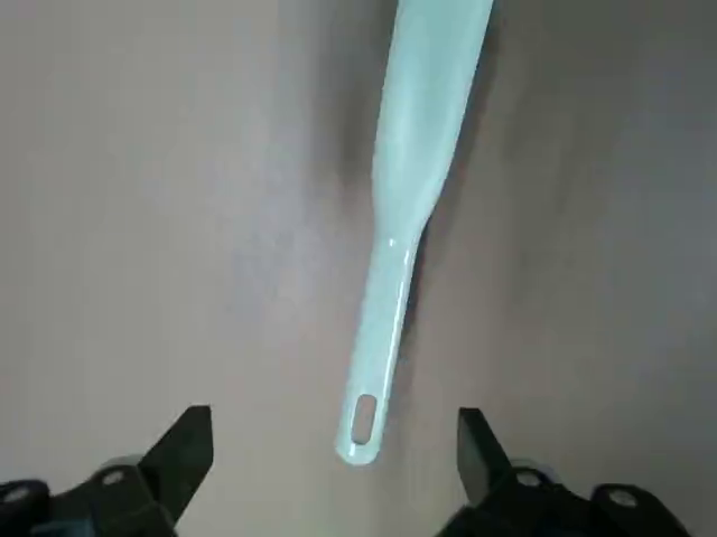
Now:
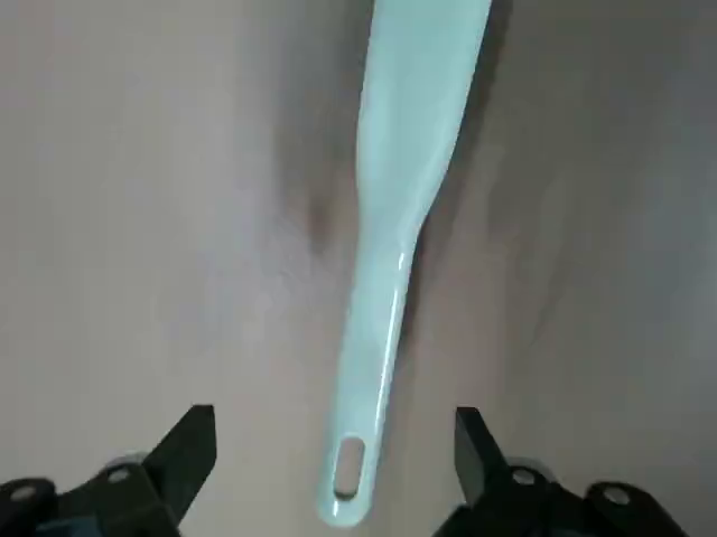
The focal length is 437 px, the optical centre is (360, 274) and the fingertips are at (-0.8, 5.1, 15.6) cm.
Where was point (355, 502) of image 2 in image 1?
[368, 446]
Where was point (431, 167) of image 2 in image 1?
[435, 177]
